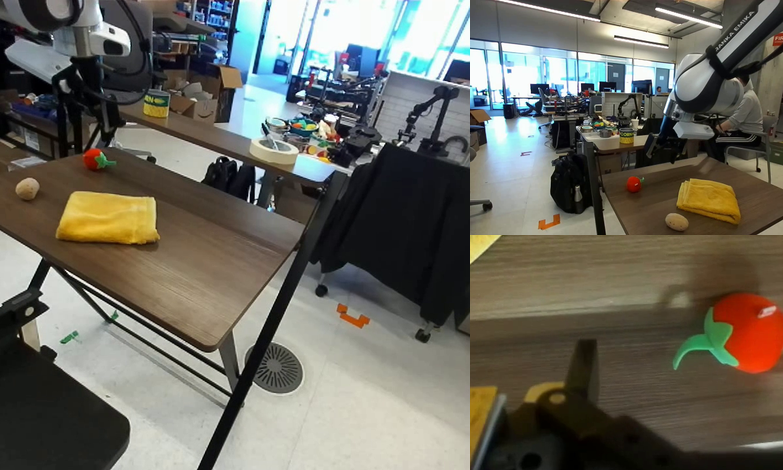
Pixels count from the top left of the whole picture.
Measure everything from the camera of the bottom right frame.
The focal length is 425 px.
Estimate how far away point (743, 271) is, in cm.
28.9
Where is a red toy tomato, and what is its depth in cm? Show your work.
Location: (753, 333)
Opposite edges: (728, 365), (732, 294)
Apparent size = √((732 − 728)² + (365 − 294)²) = 71 px
Actual size ≈ 4.8 cm
Distance = focal length × actual size / apparent size = 425 × 4.8 / 71 = 28.7 cm
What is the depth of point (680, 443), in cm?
38.3
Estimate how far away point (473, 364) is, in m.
0.303
